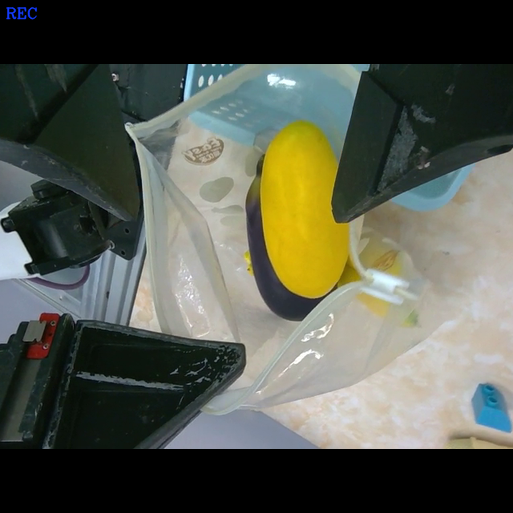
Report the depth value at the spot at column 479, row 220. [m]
0.318
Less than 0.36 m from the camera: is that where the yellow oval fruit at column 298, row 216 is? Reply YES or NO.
YES.
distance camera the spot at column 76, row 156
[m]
0.087
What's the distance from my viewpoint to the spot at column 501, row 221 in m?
0.312
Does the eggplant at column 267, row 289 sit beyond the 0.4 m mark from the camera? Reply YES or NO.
NO.
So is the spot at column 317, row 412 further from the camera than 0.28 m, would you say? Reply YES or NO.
YES.
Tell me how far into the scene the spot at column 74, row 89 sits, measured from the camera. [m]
0.087
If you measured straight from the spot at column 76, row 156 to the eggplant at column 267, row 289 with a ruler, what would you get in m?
0.217
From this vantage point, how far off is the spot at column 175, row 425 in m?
0.145
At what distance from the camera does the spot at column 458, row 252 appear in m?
0.337
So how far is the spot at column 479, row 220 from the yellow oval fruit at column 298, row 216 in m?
0.202
